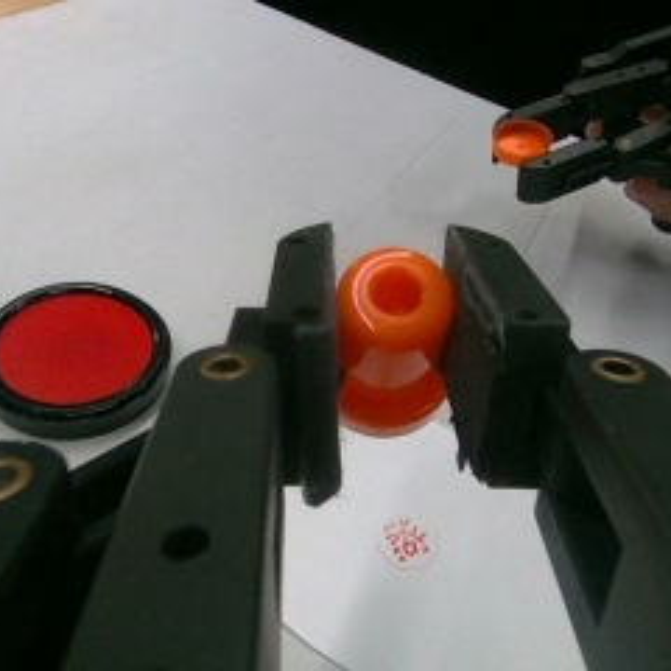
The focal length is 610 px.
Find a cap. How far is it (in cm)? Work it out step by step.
Position in the image: (524, 138)
Opposite edges: (493, 142), (552, 142)
Apparent size = 552 - 493 = 59 px
Physical size: about 2.7 cm
Distance = focal length * physical size / apparent size = 610 * 2.7 / 59 = 27.9 cm
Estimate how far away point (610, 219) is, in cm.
41.3
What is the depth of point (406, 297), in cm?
9.9
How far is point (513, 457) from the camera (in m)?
0.085
